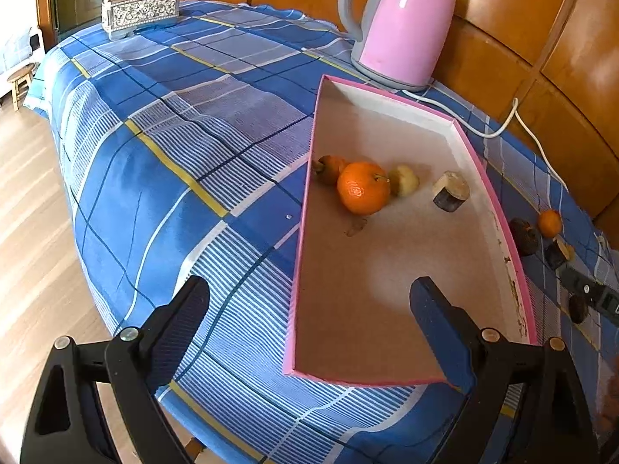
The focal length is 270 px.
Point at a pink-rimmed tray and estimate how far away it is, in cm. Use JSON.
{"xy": [398, 269], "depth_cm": 17.6}
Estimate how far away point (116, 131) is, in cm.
20.6
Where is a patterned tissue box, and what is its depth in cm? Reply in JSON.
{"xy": [142, 10], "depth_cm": 35.1}
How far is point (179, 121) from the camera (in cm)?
22.5
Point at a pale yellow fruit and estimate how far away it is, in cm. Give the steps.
Position in the image: (403, 181)
Opposite edges: (393, 168), (411, 194)
Span in pixels = √((411 - 393)² + (194 - 168)²) = 32 px
Physical span ≈ 2.5 cm
Depth = focal length × physical span / span in pixels = 270 × 2.5 / 32 = 21.1 cm
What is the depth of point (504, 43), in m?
0.352
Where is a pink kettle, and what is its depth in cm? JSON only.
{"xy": [403, 17], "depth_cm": 29.8}
